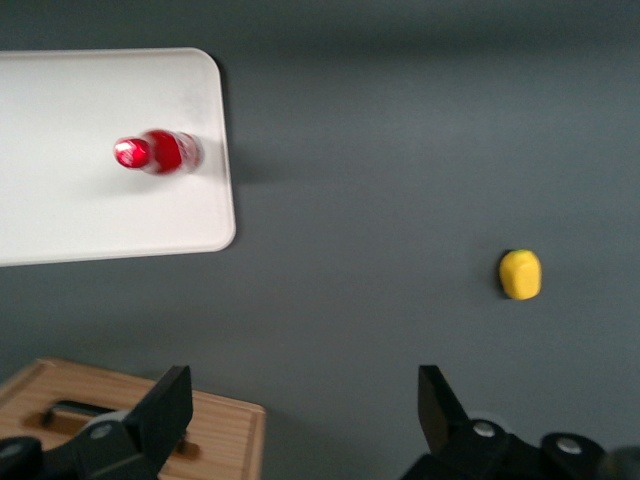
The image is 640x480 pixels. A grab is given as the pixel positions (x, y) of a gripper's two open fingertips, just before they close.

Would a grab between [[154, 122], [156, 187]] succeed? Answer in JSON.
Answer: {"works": true}

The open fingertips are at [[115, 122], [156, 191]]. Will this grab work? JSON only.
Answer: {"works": true}

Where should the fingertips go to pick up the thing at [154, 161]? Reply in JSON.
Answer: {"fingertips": [[149, 127], [153, 182]]}

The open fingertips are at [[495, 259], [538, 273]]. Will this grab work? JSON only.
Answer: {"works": true}

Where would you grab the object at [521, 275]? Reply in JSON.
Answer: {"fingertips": [[490, 289], [541, 270]]}

